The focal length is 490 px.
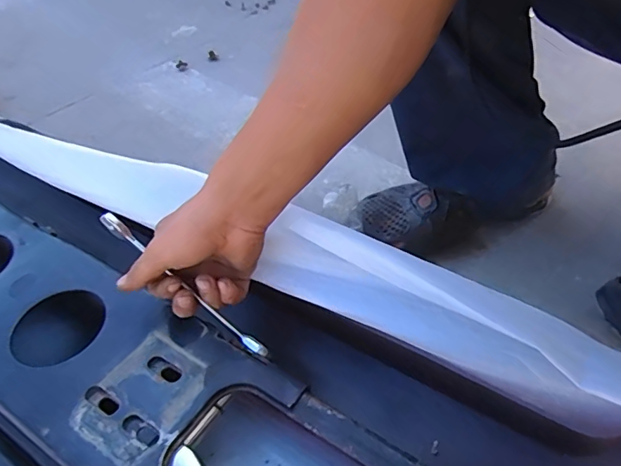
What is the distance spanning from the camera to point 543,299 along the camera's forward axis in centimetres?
52.0

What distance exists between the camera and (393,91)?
0.355 metres

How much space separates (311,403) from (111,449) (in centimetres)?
14.7

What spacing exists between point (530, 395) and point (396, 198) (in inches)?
11.40

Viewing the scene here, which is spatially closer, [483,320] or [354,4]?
[354,4]

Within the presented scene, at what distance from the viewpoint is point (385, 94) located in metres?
0.353

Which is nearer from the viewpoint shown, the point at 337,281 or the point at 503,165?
the point at 337,281

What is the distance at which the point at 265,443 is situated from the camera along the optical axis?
0.421 m

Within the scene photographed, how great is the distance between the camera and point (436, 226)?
554 millimetres

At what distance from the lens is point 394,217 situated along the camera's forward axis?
56.9 centimetres

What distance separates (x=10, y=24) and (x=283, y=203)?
1.114 meters

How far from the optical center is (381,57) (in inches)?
13.15

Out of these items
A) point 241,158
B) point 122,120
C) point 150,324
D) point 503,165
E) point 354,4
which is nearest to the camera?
point 354,4

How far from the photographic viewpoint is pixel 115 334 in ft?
1.430

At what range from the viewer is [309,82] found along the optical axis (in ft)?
1.120

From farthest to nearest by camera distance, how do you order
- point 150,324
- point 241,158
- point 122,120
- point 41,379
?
point 122,120 > point 150,324 > point 41,379 > point 241,158

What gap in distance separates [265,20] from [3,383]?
35.59 inches

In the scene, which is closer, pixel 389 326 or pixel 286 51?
pixel 286 51

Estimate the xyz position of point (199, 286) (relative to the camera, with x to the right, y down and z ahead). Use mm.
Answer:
(-90, 43, 405)

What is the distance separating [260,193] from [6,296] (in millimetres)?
280

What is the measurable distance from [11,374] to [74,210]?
315 millimetres

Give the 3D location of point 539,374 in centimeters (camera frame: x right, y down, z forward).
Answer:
(17.1, 10.6, 36.2)

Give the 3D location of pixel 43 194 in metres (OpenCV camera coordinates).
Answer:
(-0.367, -0.053, 0.695)
